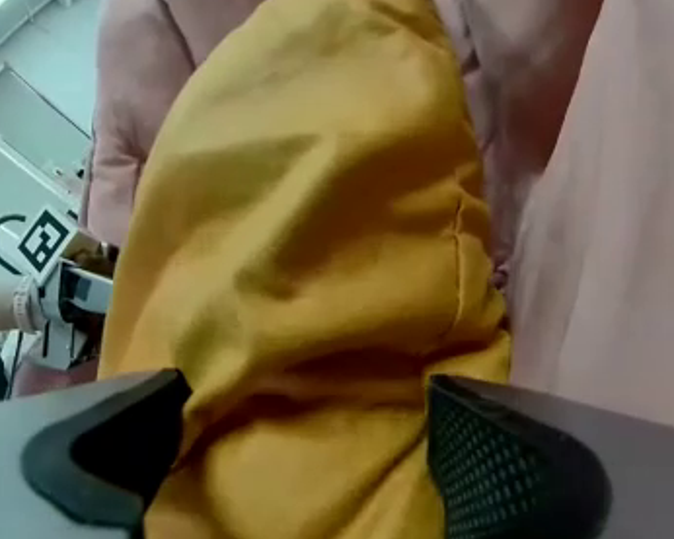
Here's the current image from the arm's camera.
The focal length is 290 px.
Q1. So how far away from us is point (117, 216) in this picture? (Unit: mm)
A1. around 305 mm

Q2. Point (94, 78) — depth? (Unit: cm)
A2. around 248 cm

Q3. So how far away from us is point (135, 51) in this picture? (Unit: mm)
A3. around 276 mm

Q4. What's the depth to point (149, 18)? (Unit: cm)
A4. around 26 cm

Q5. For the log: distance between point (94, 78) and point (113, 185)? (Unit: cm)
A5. around 415 cm

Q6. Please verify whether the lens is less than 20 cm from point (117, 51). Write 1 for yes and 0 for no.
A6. 0

